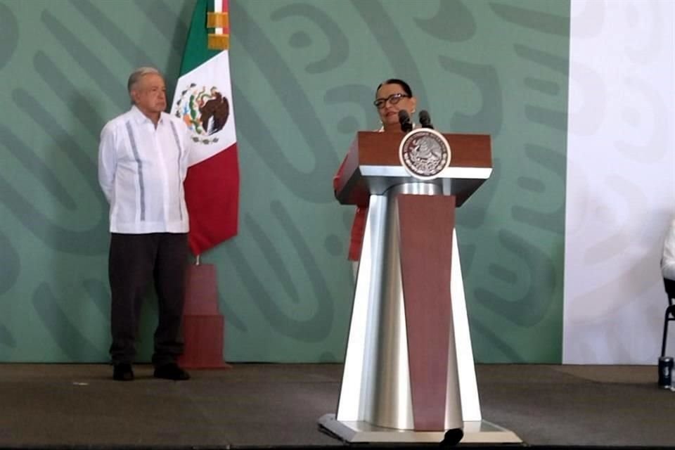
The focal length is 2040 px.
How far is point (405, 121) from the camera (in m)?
6.367
